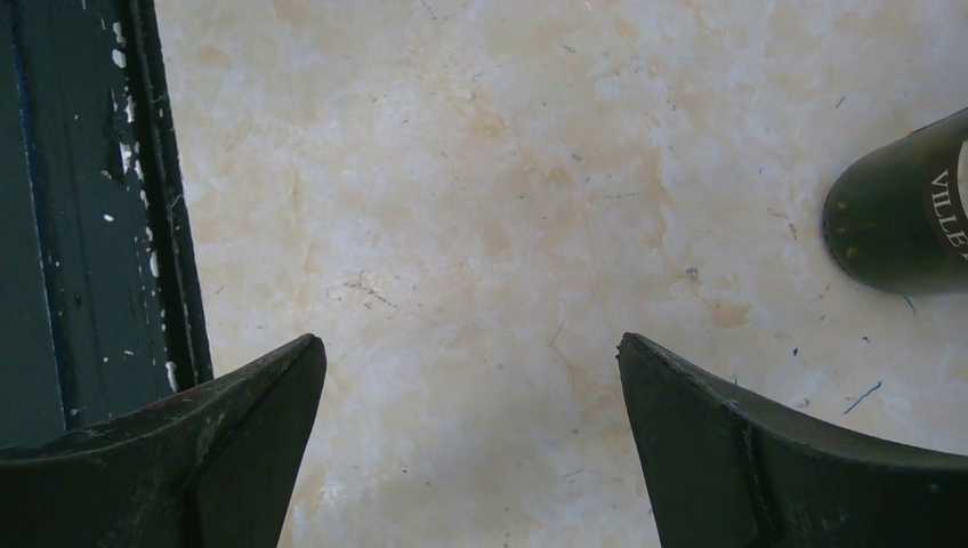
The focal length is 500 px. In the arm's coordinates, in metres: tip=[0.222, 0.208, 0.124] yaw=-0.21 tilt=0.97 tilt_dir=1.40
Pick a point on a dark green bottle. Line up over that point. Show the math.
Dark green bottle: at (895, 219)
Where the gripper would land: (485, 338)
Gap right in the image: about 0.168 m
Gap up in the image: about 0.049 m
Image right, in the arm's axes = (cos(yaw), sin(yaw)) = (cos(-0.21), sin(-0.21)) = (0.978, -0.208)
Image up, in the arm's axes = (-sin(yaw), cos(yaw)) = (0.208, 0.978)
Move = gap right * image right + gap up * image up = 0.168 * (0.978, -0.208) + 0.049 * (0.208, 0.978) = (0.174, 0.013) m
New position = tip + move = (0.222, 0.208) + (0.174, 0.013) = (0.396, 0.221) m
Length of the move = sqrt(0.174^2 + 0.013^2) = 0.174 m
Lined up before moving (within 0.02 m)? 0.174 >= 0.02, so no
